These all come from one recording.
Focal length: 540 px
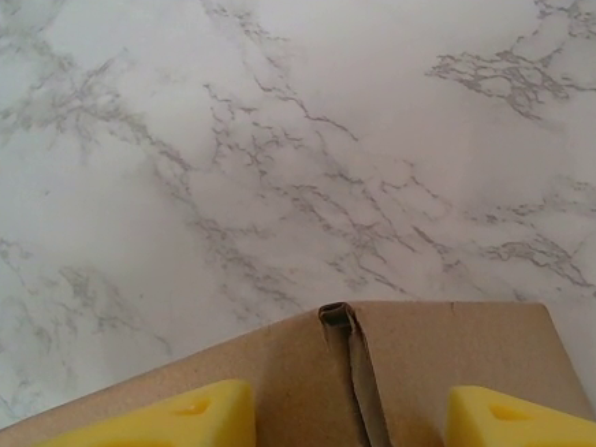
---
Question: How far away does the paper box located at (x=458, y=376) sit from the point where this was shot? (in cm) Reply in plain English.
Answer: Estimated at 10.9 centimeters.

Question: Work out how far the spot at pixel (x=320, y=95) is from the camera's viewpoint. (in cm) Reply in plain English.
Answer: It's 29.0 centimeters away.

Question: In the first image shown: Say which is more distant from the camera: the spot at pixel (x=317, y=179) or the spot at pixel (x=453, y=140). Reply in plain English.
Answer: the spot at pixel (x=317, y=179)

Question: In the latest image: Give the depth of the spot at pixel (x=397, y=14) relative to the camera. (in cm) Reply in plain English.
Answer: The depth is 26.5 centimeters.

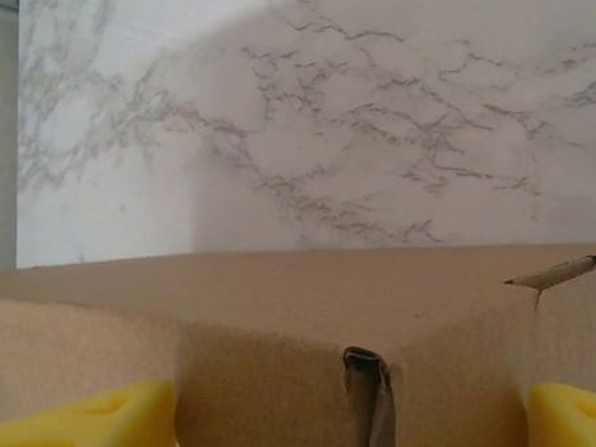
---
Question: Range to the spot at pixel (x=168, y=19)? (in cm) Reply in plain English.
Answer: I'd estimate 39.7 centimeters.

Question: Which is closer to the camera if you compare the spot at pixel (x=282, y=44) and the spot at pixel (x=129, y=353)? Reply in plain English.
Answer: The spot at pixel (x=129, y=353) is nearer the lens.

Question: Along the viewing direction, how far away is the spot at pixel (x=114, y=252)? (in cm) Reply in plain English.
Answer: 45.7 centimeters.

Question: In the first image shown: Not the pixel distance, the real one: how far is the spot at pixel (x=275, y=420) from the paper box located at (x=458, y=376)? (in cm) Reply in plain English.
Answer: Best guess: 4.2 centimeters.

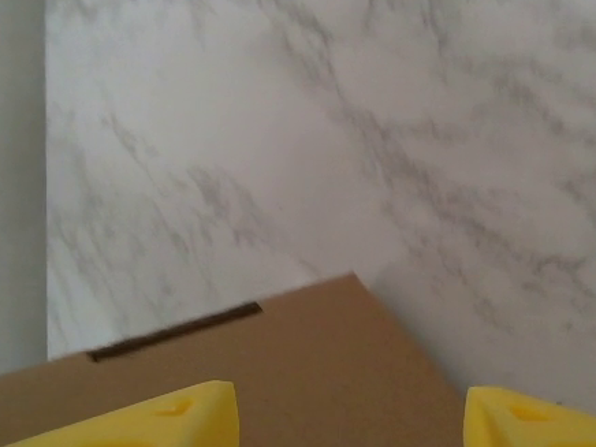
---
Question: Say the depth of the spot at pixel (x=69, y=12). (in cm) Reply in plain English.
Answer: Its depth is about 47.5 centimeters.

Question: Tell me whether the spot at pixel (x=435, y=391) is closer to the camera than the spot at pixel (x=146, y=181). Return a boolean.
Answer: True

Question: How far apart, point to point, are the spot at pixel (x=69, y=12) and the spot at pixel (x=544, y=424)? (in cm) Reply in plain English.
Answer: Roughly 51.0 centimeters in a straight line.

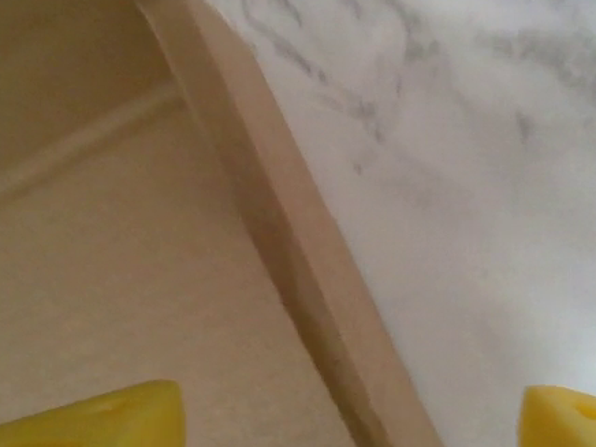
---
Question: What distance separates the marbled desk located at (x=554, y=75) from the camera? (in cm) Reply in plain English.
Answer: The marbled desk located at (x=554, y=75) sits about 13.1 centimeters away.

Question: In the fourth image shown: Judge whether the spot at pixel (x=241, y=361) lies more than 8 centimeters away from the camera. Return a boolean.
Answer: True

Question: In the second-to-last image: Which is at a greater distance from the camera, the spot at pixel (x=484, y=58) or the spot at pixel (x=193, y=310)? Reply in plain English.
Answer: The spot at pixel (x=193, y=310) is deeper.

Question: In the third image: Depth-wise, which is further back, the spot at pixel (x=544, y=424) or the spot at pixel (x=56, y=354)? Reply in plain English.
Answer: The spot at pixel (x=56, y=354) sits farther back.

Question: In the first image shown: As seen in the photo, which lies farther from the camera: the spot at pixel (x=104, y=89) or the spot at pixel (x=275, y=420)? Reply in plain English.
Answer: It's the spot at pixel (x=104, y=89).

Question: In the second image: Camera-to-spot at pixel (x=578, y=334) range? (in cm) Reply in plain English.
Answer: Roughly 11.6 centimeters from the viewpoint.

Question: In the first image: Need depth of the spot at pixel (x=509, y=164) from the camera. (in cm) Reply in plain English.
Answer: Somewhere near 22.6 centimeters.

